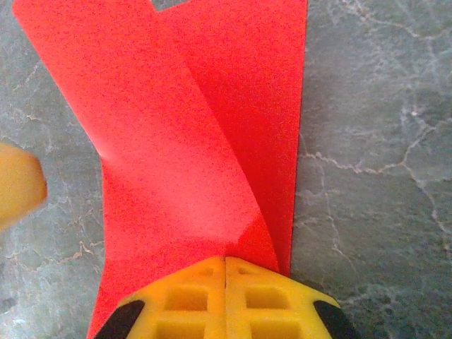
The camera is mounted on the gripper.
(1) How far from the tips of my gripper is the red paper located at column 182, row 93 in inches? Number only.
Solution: 2.5
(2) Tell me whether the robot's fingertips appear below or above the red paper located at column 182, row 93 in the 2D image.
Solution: below
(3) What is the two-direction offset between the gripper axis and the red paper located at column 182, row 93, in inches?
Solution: left 0.6, then up 2.1
